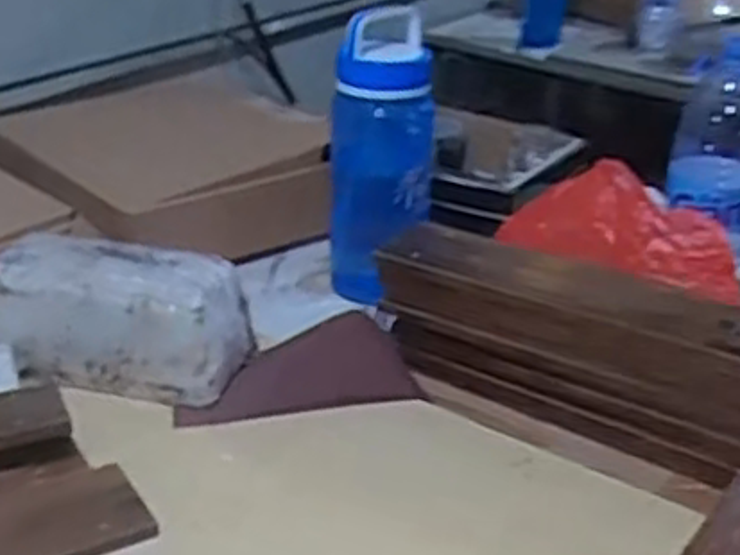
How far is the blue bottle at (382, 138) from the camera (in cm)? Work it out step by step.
Endpoints: (378, 8), (378, 305)
Actual span ~ 30.4 cm
Span in the image = 305 - 8 = 297 px
Focal length ~ 1110 px
Depth = focal length * actual span / span in the image = 1110 * 30.4 / 297 = 113.6 cm
